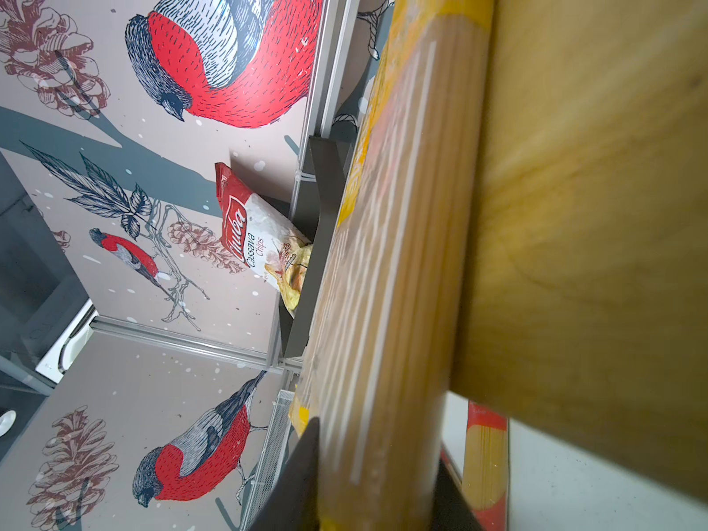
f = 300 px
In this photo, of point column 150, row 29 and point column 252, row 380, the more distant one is point column 252, row 380.
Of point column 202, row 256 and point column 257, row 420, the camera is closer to point column 202, row 256.
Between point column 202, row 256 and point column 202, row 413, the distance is 47.7 centimetres.
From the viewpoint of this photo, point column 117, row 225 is 64.5 centimetres away.
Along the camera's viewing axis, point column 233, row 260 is 68.3 centimetres out.
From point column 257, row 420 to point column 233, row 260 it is 50.2 centimetres.
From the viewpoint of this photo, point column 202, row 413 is 88.8 centimetres away.
